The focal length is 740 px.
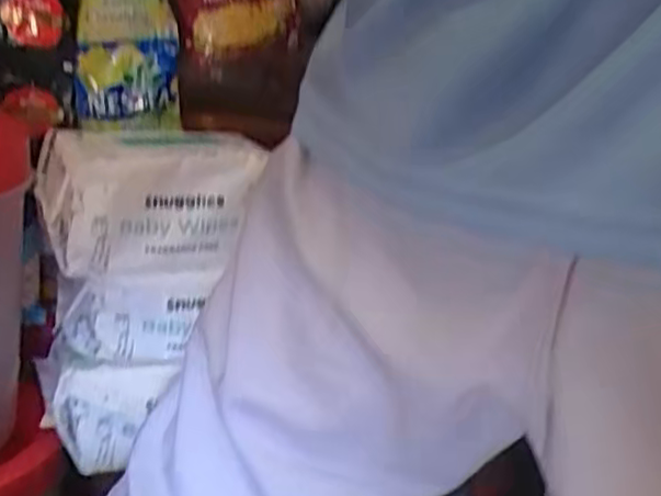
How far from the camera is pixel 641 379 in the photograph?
0.277 meters

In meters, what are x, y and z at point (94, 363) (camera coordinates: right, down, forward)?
(-0.181, 0.089, 0.578)

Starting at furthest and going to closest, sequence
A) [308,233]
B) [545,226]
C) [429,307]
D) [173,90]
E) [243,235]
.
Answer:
[173,90], [243,235], [308,233], [429,307], [545,226]

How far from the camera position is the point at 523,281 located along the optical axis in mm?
284

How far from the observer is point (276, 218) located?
40.5 centimetres

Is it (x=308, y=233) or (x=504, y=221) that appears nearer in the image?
(x=504, y=221)

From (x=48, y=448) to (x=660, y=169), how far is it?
47.7cm

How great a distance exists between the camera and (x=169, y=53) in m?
0.637

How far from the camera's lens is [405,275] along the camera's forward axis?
0.329 m

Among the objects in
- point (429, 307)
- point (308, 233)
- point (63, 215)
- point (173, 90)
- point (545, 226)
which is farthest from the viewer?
point (173, 90)

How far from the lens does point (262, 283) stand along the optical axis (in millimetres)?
416

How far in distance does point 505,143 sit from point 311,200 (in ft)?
0.438

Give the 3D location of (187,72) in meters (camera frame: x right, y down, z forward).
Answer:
(-0.132, -0.162, 0.693)

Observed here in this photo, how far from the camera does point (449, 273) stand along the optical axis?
308 millimetres

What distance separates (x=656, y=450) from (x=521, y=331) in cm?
7.1

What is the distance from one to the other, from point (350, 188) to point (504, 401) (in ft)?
0.393

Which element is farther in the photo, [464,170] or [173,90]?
[173,90]

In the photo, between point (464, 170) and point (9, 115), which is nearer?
point (464, 170)

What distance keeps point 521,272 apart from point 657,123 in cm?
7.6

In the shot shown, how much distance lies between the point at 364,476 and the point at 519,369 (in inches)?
5.41

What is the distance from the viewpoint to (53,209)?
52.0 centimetres

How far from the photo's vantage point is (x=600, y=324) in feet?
0.896

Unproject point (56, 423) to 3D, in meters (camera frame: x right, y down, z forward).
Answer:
(-0.205, 0.131, 0.566)
